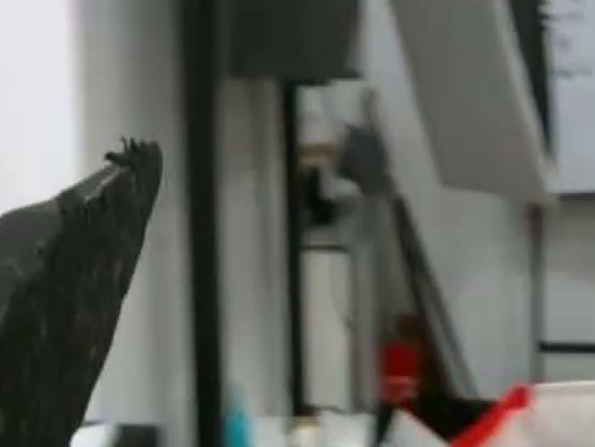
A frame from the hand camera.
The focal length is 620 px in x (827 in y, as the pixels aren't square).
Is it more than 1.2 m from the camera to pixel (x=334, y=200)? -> Yes.
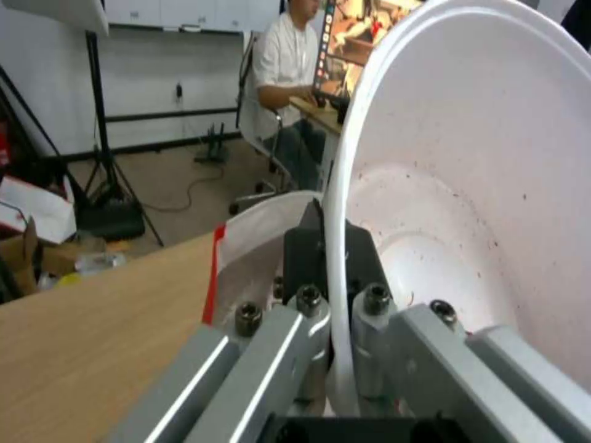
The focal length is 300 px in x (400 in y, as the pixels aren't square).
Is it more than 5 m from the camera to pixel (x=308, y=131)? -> No.
